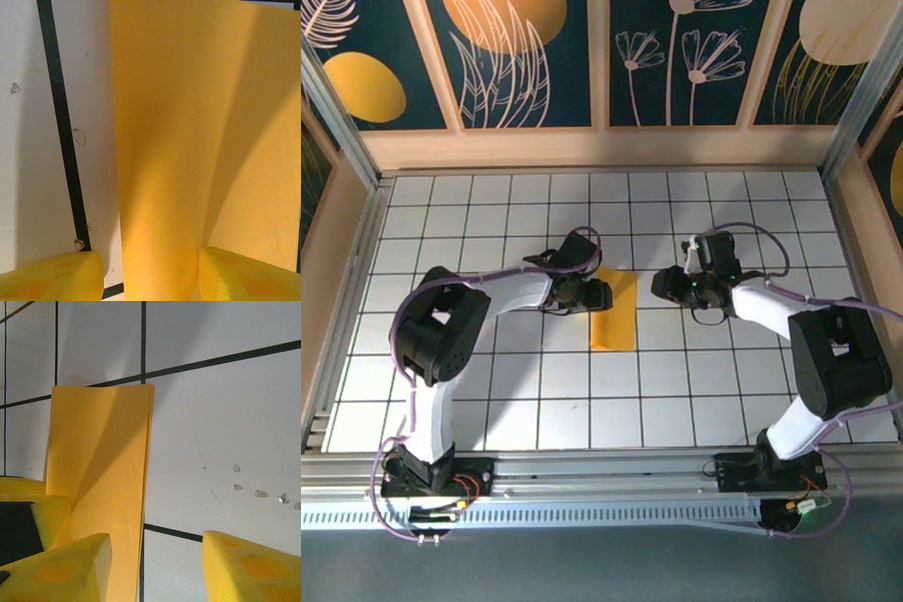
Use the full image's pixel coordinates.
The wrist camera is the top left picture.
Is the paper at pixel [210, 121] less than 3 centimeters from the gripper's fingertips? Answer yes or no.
No.
